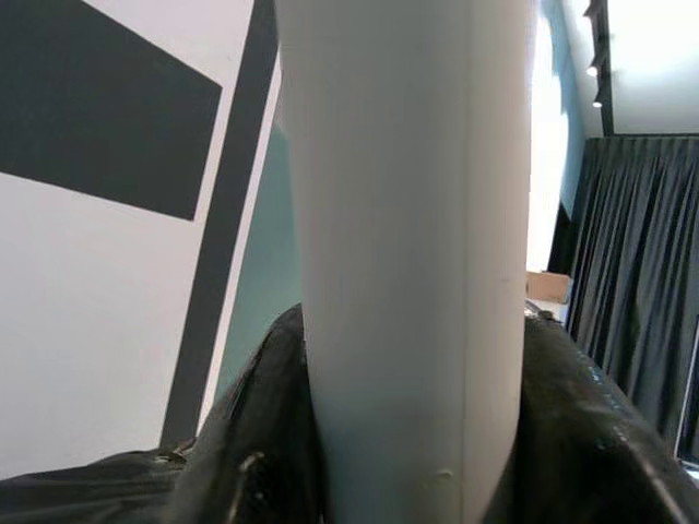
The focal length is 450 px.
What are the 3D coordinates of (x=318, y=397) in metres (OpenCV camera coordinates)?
(-0.005, 0.019, 0.062)

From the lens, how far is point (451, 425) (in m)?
0.056

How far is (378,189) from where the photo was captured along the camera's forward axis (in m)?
0.054

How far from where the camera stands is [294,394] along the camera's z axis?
2.38 inches

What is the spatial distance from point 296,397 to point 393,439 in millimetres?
14

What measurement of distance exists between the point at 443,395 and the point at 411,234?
0.020 meters

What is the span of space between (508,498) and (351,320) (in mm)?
33

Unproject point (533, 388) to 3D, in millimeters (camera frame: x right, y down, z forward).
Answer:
(24, 17, 61)

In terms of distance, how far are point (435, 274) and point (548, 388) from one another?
2.3 centimetres

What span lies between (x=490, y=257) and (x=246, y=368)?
39 mm

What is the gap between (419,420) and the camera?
5.6 cm

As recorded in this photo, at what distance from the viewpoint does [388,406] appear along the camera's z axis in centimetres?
5.6

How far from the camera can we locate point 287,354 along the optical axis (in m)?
0.066

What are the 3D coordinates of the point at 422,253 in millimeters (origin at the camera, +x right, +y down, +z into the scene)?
(8, -1, 54)

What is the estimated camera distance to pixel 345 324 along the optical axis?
5.6 centimetres

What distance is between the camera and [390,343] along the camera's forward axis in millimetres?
55

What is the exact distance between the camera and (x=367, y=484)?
0.060 metres
